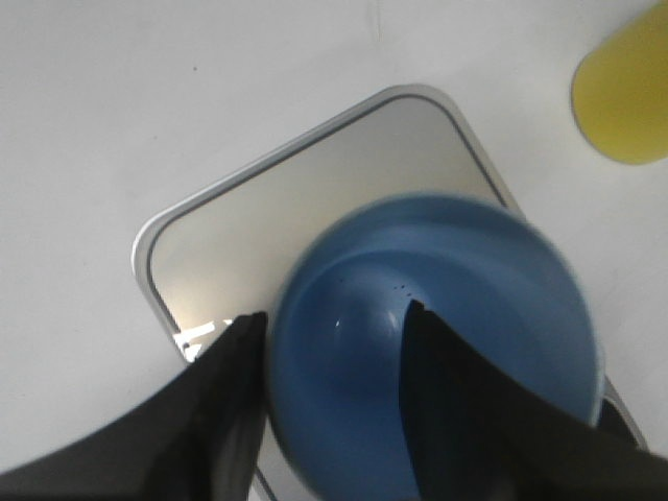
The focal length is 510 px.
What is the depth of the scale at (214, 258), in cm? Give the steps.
Actual span ≈ 14.0 cm
Edges: (143, 291), (477, 141)
Span in pixels = sqrt((477 - 143)^2 + (291 - 141)^2) = 366 px
Distance = focal length * actual span / span in pixels = 510 * 14.0 / 366 = 19.5 cm
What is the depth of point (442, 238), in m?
0.141
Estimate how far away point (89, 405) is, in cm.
20.9
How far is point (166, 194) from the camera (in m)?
0.223
